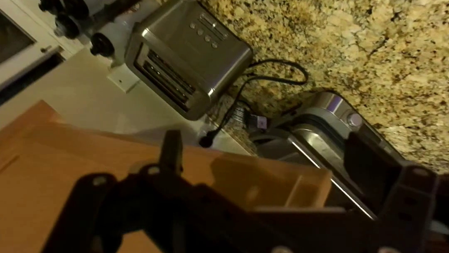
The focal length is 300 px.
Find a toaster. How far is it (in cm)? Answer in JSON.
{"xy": [188, 57], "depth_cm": 69.7}
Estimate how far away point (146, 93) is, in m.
0.89
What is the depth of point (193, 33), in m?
0.73
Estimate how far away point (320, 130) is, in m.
0.71
